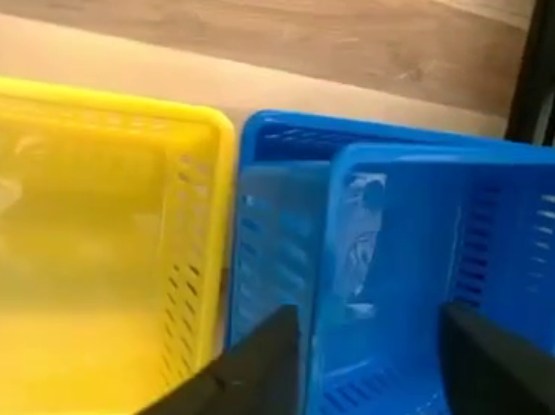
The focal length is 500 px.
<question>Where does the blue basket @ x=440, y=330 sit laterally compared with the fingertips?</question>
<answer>About 0.013 m right, I think.</answer>
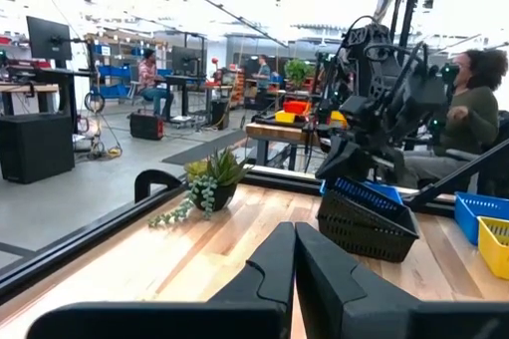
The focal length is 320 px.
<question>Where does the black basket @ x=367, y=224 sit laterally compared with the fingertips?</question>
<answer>About 0.136 m right, I think.</answer>
